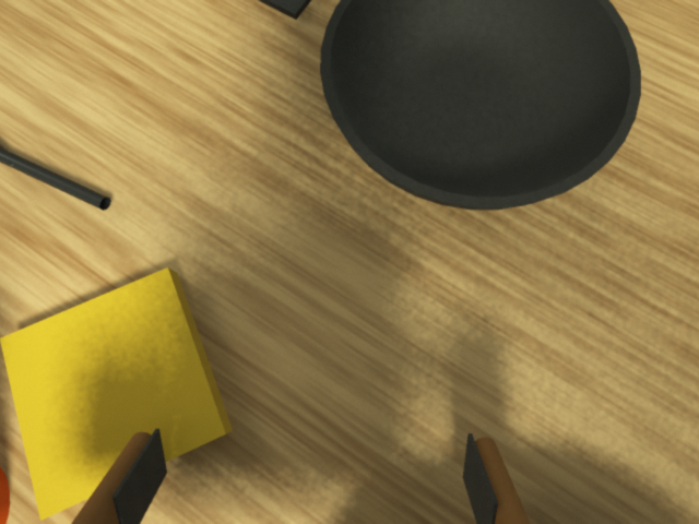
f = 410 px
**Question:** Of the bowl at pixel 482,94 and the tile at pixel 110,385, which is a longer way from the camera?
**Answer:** The bowl.

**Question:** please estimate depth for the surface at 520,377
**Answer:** Approximately 12.3 cm.

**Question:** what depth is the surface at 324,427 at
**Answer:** Approximately 12.0 cm.

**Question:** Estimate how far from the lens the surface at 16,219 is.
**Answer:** Approximately 13.7 cm.

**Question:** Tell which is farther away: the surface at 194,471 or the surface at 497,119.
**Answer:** The surface at 497,119.

